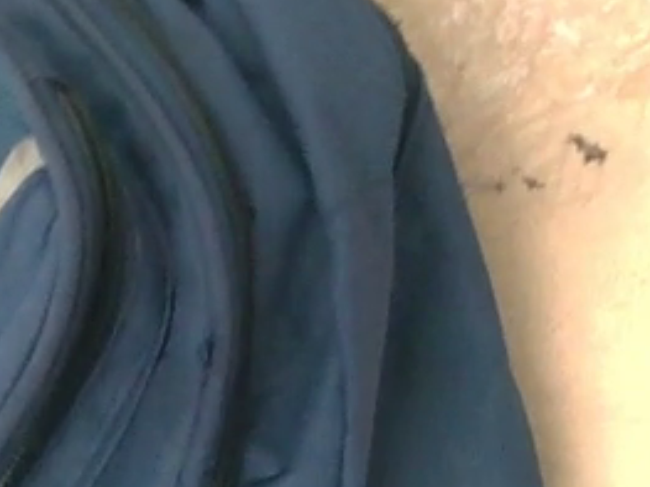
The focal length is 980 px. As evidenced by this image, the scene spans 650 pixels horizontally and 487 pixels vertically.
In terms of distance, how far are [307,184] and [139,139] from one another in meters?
0.039

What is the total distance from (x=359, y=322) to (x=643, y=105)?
106 mm

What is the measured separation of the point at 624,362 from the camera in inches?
9.90

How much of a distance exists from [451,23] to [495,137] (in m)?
0.040

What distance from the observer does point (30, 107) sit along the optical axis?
0.684 ft

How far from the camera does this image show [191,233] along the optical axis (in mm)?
209

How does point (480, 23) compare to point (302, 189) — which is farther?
point (480, 23)

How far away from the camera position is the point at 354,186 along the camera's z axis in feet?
0.725

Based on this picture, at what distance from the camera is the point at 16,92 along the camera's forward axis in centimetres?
21.3

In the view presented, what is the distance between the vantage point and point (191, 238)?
20.9cm

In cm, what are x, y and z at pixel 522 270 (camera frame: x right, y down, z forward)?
(5.2, 0.8, 27.1)

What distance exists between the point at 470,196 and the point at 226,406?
0.117 meters

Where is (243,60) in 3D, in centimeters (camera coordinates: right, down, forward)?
(-2.0, -4.3, 23.4)

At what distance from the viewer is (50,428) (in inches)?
7.74

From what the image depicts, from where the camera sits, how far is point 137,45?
23.0 cm

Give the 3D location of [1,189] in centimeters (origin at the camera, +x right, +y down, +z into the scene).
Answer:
(-7.2, -1.2, 21.2)

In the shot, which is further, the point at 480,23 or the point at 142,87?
the point at 480,23

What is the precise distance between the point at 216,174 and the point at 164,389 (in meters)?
0.049

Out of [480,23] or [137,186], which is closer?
[137,186]

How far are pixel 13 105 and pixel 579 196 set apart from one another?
147mm

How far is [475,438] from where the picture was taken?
23.7cm
